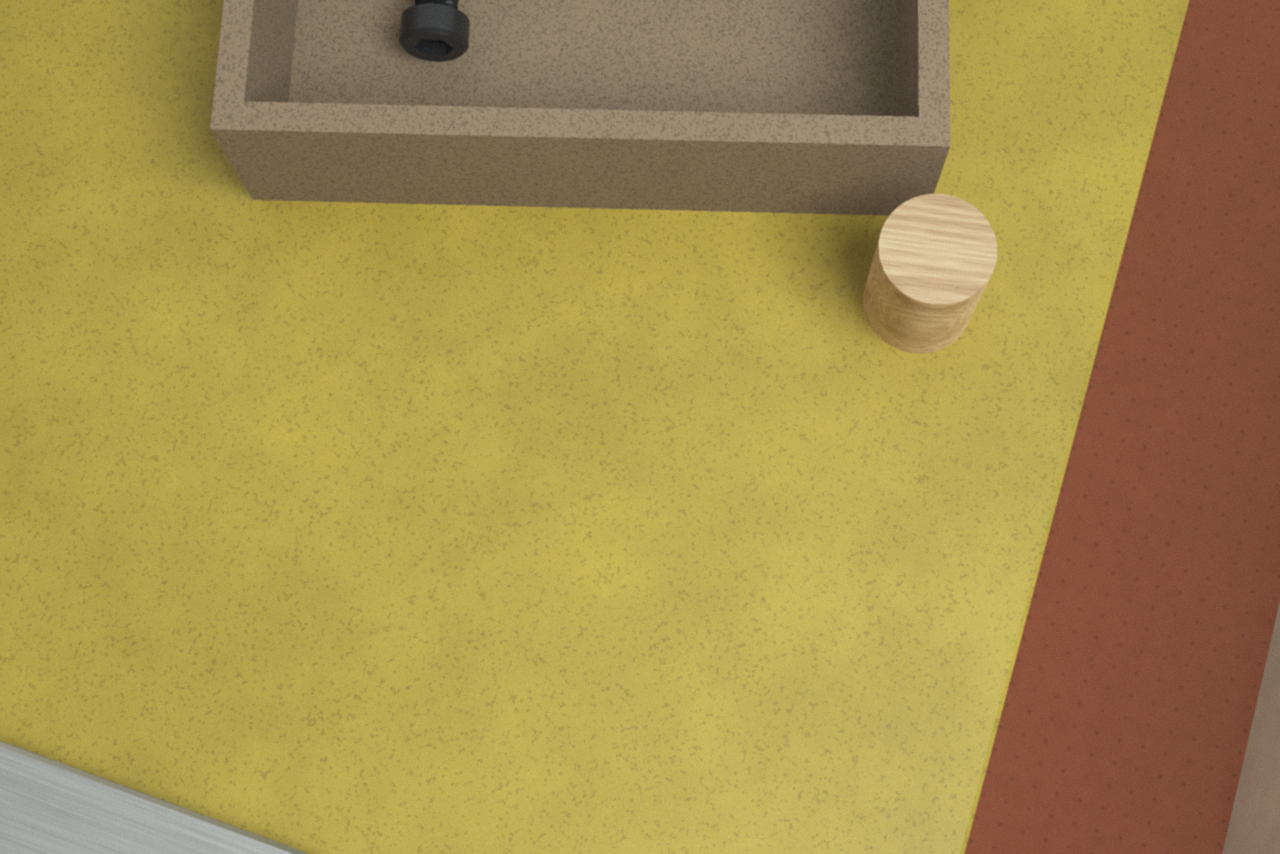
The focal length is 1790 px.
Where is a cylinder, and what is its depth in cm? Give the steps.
Position in the image: (928, 272)
Opposite edges: (876, 249), (980, 297)
Apparent size = √((980 - 876)² + (297 - 249)²) = 115 px
True size ≈ 4.6 cm
Distance = focal length · true size / apparent size = 1790 · 4.6 / 115 = 71.6 cm
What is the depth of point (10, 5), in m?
0.828
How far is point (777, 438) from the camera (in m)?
0.766
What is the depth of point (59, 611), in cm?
75.3
